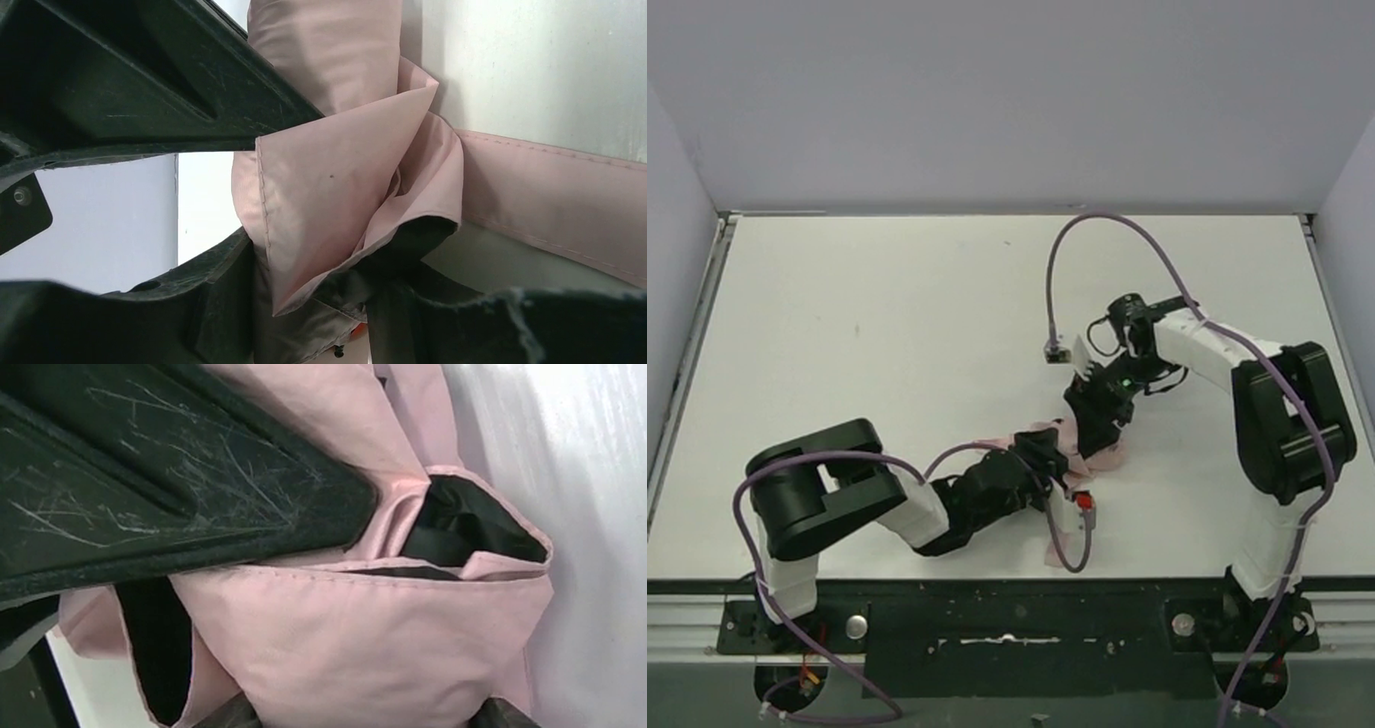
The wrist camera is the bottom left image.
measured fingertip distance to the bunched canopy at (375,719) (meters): 0.029
